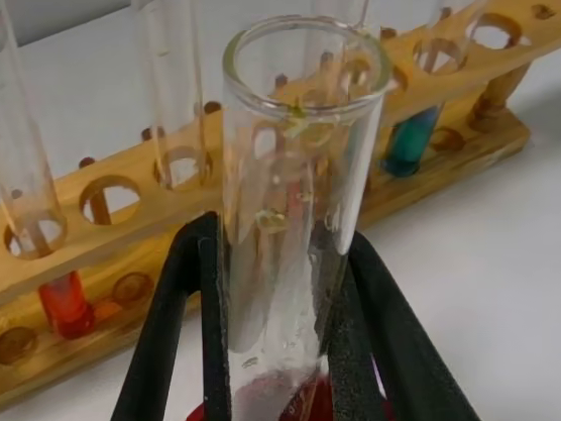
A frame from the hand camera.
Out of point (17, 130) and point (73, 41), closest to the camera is point (17, 130).
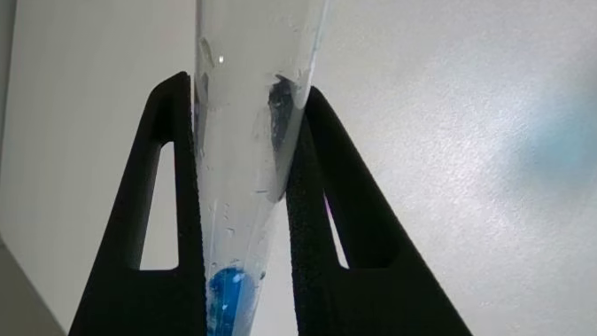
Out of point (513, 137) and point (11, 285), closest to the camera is point (513, 137).
